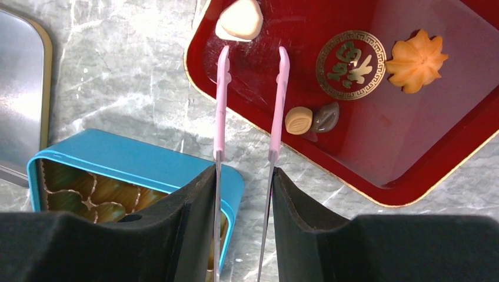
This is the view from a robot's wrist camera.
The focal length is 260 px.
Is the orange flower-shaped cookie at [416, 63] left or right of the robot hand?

For the orange flower-shaped cookie at [416, 63], it's right.

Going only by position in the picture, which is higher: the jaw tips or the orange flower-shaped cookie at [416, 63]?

The orange flower-shaped cookie at [416, 63] is higher in the picture.

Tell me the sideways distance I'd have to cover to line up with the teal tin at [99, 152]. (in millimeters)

Something like 134 mm to the left.

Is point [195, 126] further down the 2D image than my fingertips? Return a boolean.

False.

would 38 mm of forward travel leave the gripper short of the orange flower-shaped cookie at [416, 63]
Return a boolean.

true

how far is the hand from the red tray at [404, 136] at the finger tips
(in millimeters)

Close to 159 mm.

